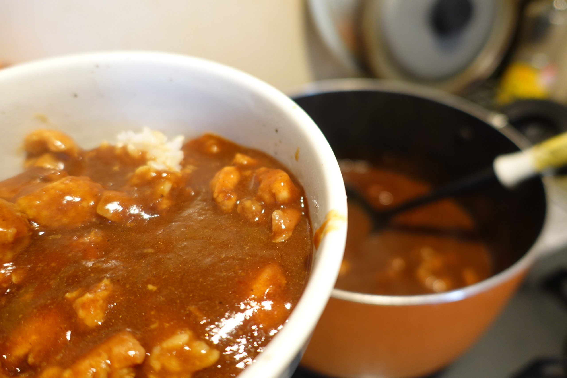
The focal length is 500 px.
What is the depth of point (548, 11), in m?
0.45
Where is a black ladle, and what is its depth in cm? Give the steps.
Location: (424, 198)
Opposite edges: (366, 211), (497, 179)
Apparent size = sqrt((497 - 366)^2 + (211 - 179)^2) = 135 px
Actual size: about 10.3 cm
Depth = focal length * actual size / apparent size = 500 * 10.3 / 135 = 38.1 cm
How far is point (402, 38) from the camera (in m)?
0.41
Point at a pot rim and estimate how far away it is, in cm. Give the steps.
Location: (474, 112)
Opposite edges: (392, 80), (472, 296)
Apparent size = sqrt((472 - 392)^2 + (296 - 80)^2) = 230 px
Actual size: about 17.3 cm
Depth = focal length * actual size / apparent size = 500 * 17.3 / 230 = 37.6 cm
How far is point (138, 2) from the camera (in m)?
0.29
